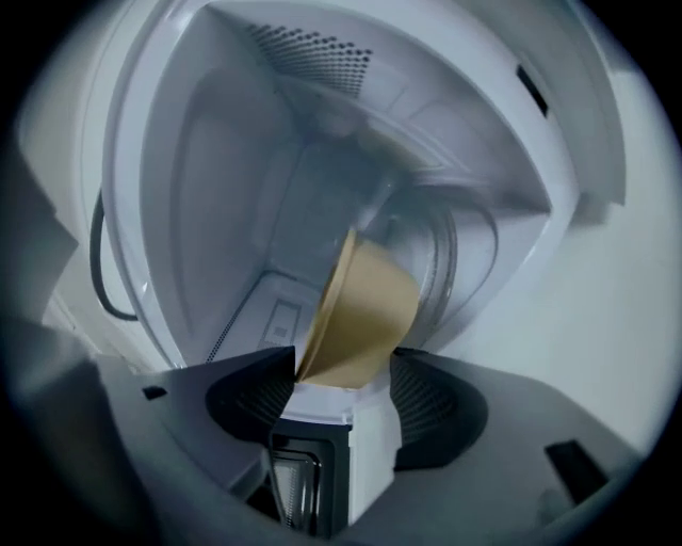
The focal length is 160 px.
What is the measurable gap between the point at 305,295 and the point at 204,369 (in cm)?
31.2

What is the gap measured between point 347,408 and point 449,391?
23.0 centimetres

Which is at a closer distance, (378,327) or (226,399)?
(226,399)

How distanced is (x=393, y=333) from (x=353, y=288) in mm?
36

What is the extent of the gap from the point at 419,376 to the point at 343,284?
2.21 inches

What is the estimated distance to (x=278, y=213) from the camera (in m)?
0.28

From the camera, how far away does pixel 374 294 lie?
8.3 cm

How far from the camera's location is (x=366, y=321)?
0.08m

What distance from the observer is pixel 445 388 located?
0.04 m

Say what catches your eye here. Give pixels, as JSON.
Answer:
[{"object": "open microwave", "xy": [230, 171]}]

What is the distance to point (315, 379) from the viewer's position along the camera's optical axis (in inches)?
3.74

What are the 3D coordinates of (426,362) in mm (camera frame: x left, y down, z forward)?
(-41, 44, 66)

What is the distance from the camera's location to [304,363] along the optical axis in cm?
8.5

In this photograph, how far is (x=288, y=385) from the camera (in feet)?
0.26

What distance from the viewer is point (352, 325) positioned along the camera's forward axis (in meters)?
0.08

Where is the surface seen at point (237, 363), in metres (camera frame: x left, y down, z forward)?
(0.048, 0.042, 0.060)
